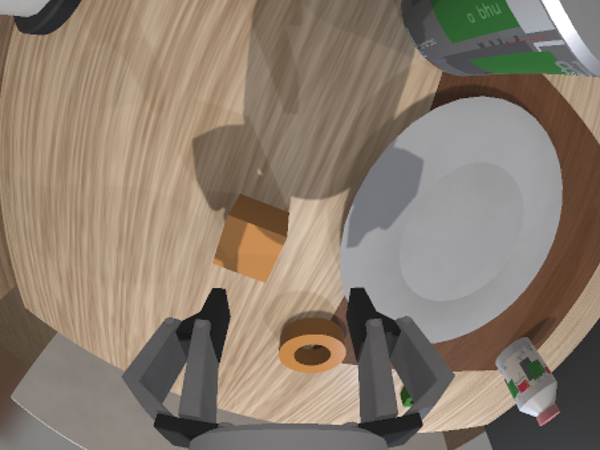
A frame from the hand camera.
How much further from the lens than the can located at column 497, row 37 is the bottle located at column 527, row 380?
141 millimeters behind.
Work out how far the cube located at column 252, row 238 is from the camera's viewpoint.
147 millimeters, roughly.
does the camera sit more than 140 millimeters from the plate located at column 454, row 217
Yes.
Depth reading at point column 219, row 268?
About 197 millimeters.
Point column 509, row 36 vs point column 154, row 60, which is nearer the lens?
Point column 509, row 36 sits closer.
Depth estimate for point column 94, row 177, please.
Looks like 163 millimeters.
